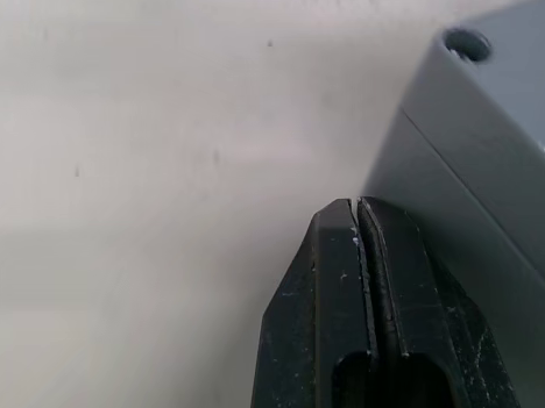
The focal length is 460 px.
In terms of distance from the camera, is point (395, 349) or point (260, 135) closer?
point (395, 349)

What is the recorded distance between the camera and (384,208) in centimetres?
8.2

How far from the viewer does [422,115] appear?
6.9 centimetres

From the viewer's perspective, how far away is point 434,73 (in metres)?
0.065

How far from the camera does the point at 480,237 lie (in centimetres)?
6.8

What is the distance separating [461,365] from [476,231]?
0.021 meters

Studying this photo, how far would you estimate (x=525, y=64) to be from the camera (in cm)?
6.1

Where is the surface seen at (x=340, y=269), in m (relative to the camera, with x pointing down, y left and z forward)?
(0.010, -0.010, 0.068)

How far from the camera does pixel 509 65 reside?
6.1 cm

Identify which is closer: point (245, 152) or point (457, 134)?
point (457, 134)

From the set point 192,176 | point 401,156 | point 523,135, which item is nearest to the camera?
point 523,135

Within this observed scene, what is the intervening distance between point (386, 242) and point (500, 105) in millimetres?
27

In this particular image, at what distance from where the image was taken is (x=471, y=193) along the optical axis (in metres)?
0.066

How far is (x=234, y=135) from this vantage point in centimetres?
12.5

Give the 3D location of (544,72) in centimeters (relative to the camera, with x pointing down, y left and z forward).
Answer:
(-1.8, -3.8, 6.0)

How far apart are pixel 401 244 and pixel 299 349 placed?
2.4 cm

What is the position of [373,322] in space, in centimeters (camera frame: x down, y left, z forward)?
(1.6, -1.4, 6.2)

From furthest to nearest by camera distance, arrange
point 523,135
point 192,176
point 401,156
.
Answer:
point 192,176 → point 401,156 → point 523,135

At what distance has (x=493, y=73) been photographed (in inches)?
2.35

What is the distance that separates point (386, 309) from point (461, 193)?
2.1 cm

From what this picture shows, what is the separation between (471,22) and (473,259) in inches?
1.44

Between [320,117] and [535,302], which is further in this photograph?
[320,117]
